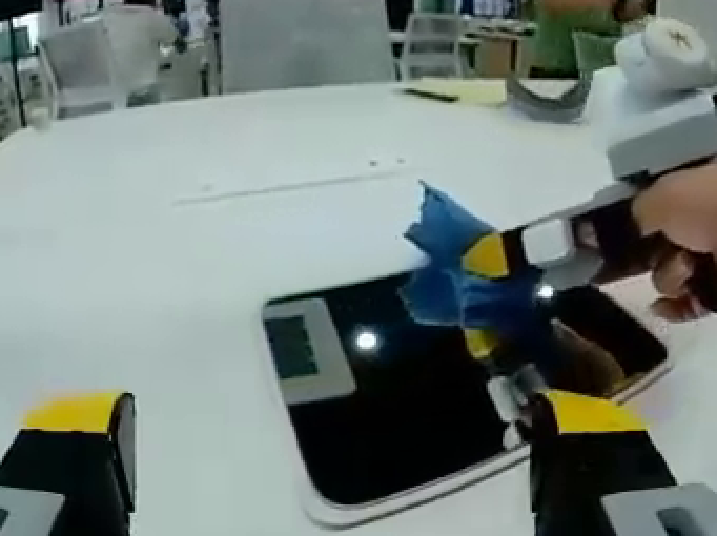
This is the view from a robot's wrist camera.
<question>How far away does the spot at x=158, y=221 sit from the point where this was shot? Tell me briefly.</question>
<answer>Somewhere near 15.6 inches.</answer>
<question>How far away does the spot at x=480, y=532 sit from the point where this was shot? Tell me briefly.</question>
<answer>Somewhere near 6.4 inches.</answer>
<question>How far away does the spot at x=602, y=421 sit from the point where this was shot? Tell me briefly.</question>
<answer>Somewhere near 3.6 inches.</answer>
<question>How far away does the spot at x=663, y=38 sit from the point where this was shot? Tell me briefly.</question>
<answer>Somewhere near 5.9 inches.</answer>
<question>How far away does the spot at x=560, y=49 sit from the point where this was shot? Tell me briefly.</question>
<answer>Somewhere near 53.5 inches.</answer>
<question>How far away does the spot at x=244, y=341 sit from the point where this was shot? Tell me briefly.</question>
<answer>Somewhere near 10.4 inches.</answer>
